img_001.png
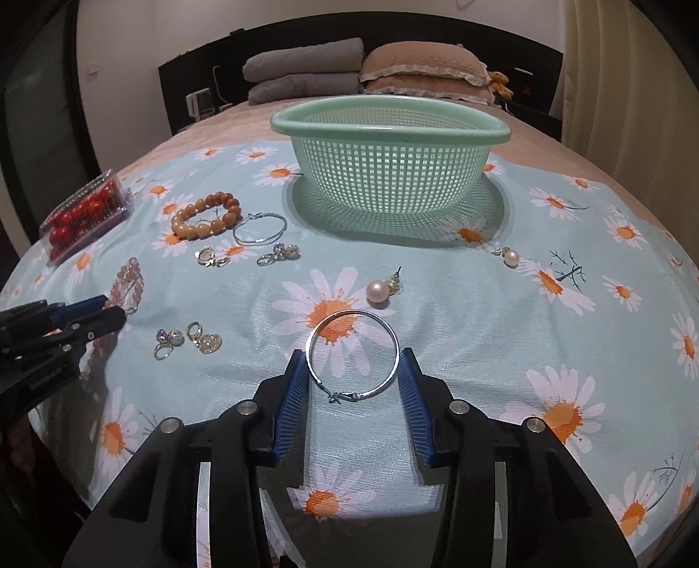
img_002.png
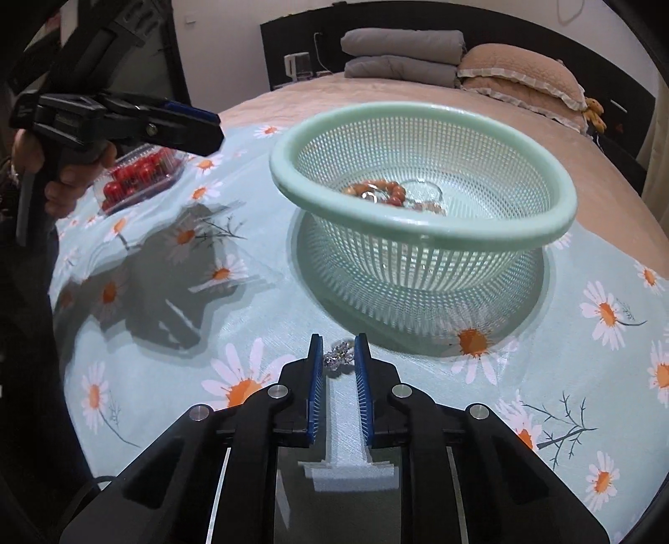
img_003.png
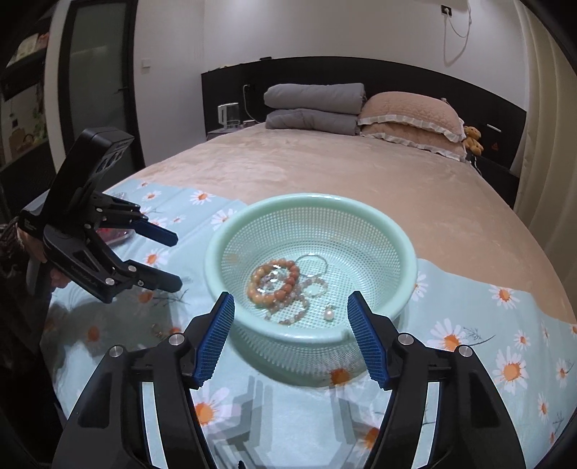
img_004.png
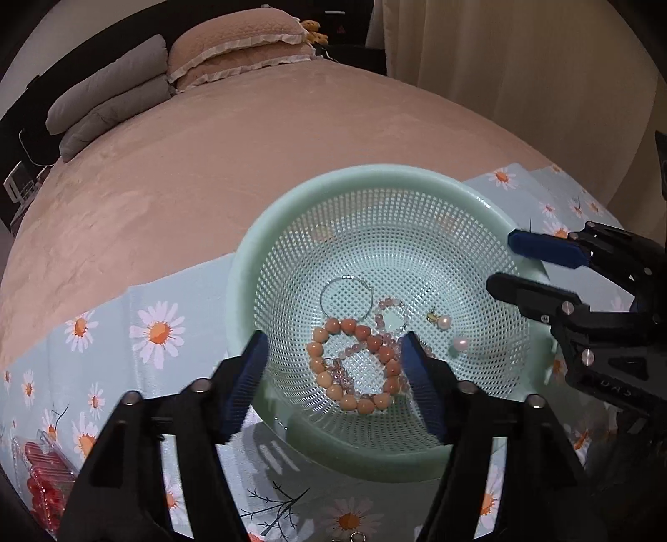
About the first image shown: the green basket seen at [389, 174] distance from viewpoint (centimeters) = 16
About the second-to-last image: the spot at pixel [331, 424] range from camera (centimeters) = 14
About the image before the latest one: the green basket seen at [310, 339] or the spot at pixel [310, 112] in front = green basket seen at [310, 339]
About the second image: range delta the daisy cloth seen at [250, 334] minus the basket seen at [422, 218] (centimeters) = 6
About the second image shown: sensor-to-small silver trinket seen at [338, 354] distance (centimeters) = 13
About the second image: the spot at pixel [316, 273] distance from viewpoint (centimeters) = 17
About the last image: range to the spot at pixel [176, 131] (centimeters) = 45
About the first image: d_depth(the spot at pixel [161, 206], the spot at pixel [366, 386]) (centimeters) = 14
